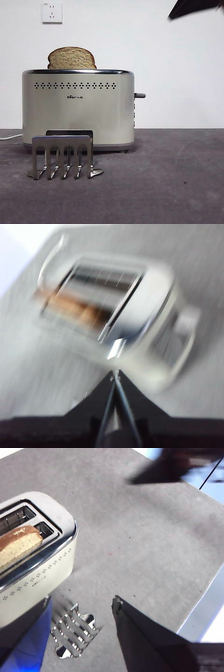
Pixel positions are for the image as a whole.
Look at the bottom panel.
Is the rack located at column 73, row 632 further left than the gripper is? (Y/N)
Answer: Y
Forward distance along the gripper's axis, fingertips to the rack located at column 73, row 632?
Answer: about 27.9 cm
